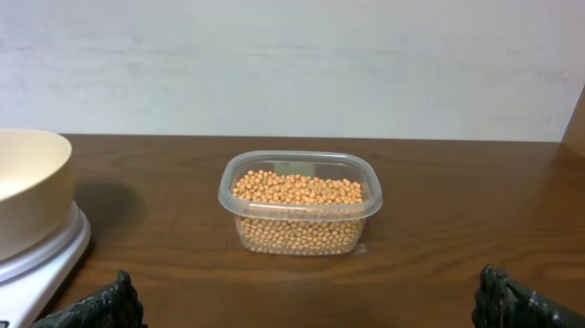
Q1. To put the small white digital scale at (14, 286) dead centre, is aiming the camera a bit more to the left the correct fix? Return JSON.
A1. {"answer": "yes"}

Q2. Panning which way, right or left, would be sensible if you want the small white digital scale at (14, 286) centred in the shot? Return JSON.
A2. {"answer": "left"}

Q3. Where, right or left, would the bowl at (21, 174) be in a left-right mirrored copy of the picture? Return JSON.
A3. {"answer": "right"}

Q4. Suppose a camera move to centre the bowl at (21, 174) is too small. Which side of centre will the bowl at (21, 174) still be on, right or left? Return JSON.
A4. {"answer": "left"}

